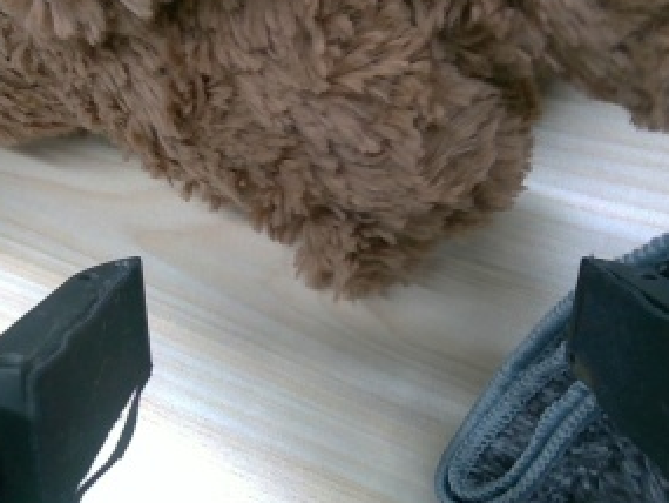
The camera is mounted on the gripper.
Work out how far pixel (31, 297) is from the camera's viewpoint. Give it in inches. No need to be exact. ~8 inches
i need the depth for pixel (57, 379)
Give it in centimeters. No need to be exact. ~6 centimeters
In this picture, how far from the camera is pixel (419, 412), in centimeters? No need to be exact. ~17 centimeters
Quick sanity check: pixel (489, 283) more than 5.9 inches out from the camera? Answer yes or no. yes
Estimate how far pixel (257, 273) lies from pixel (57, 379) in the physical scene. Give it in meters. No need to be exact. ~0.13 meters
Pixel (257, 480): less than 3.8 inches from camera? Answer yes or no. no
